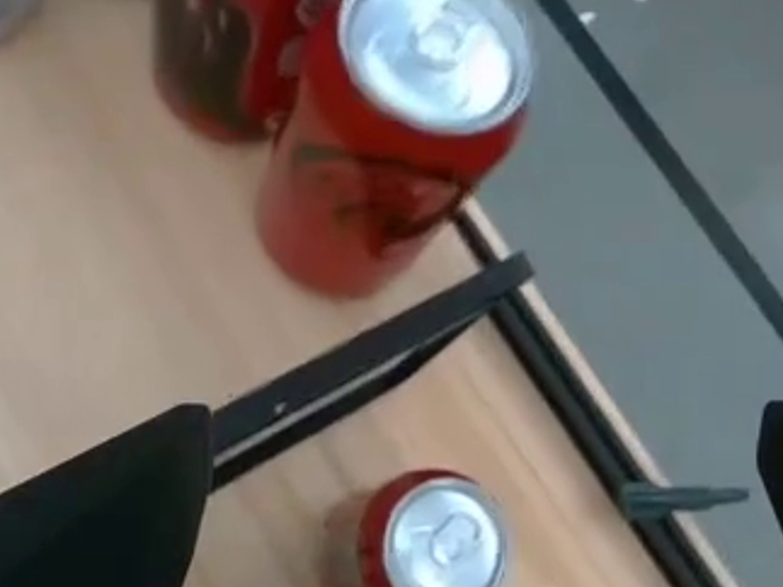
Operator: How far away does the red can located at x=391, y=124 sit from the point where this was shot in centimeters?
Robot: Roughly 20.3 centimetres.
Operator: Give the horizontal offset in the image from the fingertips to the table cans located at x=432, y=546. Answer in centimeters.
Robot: Left: 0.7 centimetres.
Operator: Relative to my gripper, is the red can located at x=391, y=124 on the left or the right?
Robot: Left.
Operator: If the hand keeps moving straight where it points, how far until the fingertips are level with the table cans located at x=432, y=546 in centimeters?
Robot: Roughly 16.5 centimetres.
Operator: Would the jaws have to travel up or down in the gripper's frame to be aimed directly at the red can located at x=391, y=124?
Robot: Up.
